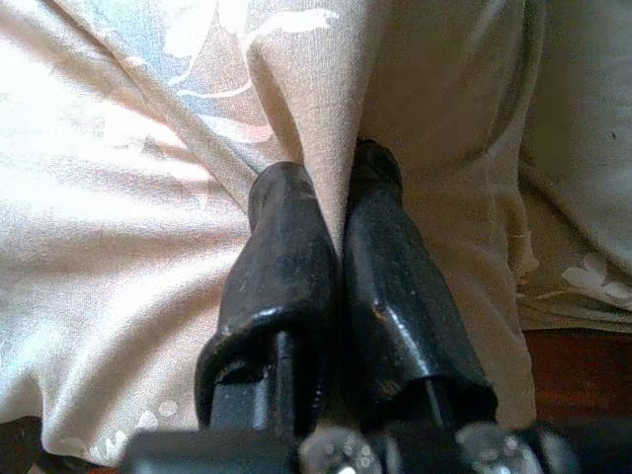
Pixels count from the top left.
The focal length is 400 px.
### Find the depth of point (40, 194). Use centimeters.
10.6 cm

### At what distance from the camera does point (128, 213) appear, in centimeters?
10.2 cm

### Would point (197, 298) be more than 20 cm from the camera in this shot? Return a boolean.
false

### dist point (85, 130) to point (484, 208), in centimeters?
11.8 cm

